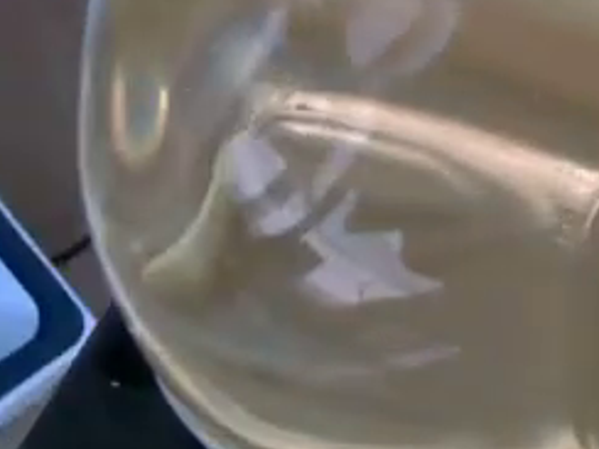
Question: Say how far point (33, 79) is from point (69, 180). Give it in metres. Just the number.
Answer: 0.065

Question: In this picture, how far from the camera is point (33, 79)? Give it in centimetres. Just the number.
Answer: 45.2

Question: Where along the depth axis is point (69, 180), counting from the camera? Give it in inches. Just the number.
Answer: 17.1

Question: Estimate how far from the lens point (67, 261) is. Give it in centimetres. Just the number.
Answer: 40.7

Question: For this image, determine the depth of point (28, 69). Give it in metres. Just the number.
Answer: 0.454

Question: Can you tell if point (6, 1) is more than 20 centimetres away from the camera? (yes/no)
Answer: Yes

